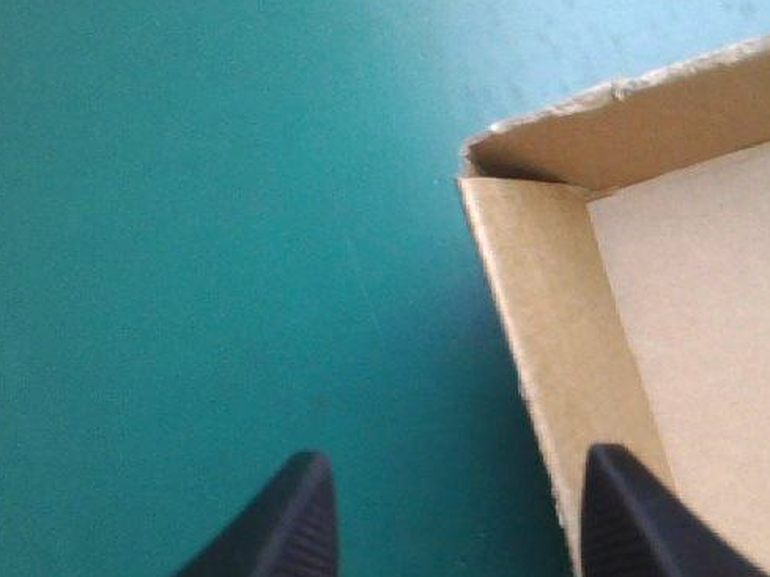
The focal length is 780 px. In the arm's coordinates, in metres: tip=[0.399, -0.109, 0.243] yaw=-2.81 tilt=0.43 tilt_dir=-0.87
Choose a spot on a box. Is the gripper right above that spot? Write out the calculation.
Box: at (718, 237)
Where the gripper would land: (530, 399)
Offset right in the picture: about 0.064 m
Offset up in the picture: about 0.055 m
Picture right, in the arm's axes = (cos(yaw), sin(yaw)) = (cos(-2.81), sin(-2.81)) = (-0.946, -0.326)
Picture up, in the arm's axes = (-sin(yaw), cos(yaw)) = (0.326, -0.946)
Move = offset right * picture right + offset up * picture up = 0.064 * (-0.946, -0.326) + 0.055 * (0.326, -0.946) = (-0.043, -0.073) m
New position = tip + move = (0.399, -0.109) + (-0.043, -0.073) = (0.356, -0.182) m
Length of the move = sqrt((-0.043)^2 + (-0.073)^2) = 0.085 m
Lined up (within 0.02 m)? 0.085 >= 0.02, so no
